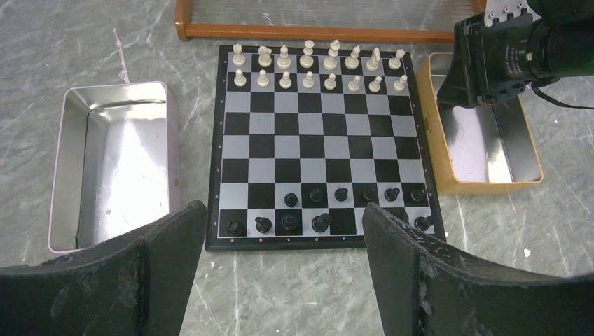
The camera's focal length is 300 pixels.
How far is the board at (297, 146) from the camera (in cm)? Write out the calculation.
Actual size ~ 27.8 cm
Edges: (212, 148), (426, 143)
Apparent size = sqrt((426 - 212)**2 + (148 - 143)**2) = 214 px
Depth = focal length * actual size / apparent size = 300 * 27.8 / 214 = 39.0 cm
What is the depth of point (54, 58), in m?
0.417
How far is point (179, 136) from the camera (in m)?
0.393
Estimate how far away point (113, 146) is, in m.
0.379
